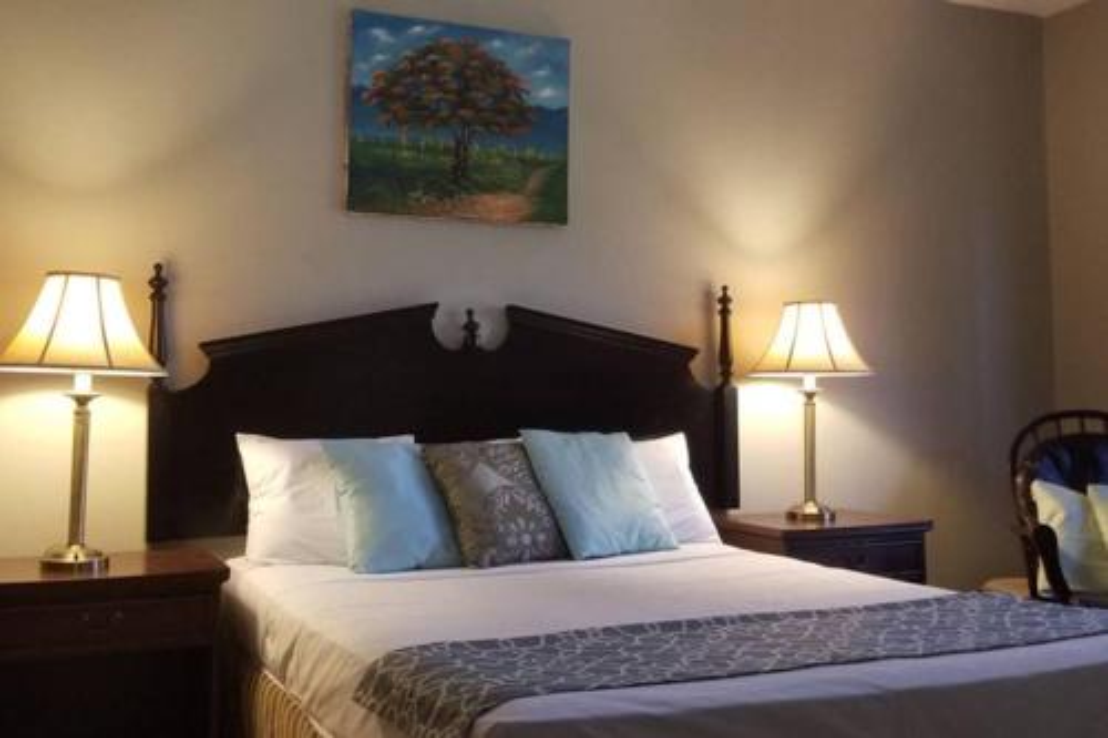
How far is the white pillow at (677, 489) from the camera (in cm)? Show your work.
Opposite edges: (658, 437), (695, 543)
Actual size ≈ 34.7 cm
Apparent size = sqrt((695 - 658)^2 + (543 - 437)^2) = 112 px
Focal length ≈ 1060 px
Depth = focal length * actual size / apparent size = 1060 * 34.7 / 112 = 328.4 cm
